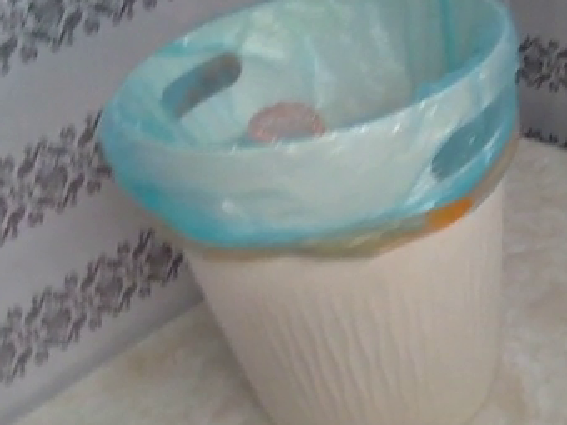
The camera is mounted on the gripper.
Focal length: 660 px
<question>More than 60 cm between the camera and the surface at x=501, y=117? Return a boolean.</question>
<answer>false</answer>
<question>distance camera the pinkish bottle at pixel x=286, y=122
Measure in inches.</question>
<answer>21.8 in</answer>
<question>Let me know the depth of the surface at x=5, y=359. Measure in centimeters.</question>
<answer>62.9 cm</answer>
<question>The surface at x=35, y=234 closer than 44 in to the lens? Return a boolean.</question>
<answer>true</answer>
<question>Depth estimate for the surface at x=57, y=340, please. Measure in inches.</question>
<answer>25.8 in</answer>
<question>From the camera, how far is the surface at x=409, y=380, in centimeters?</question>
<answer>45.0 cm</answer>
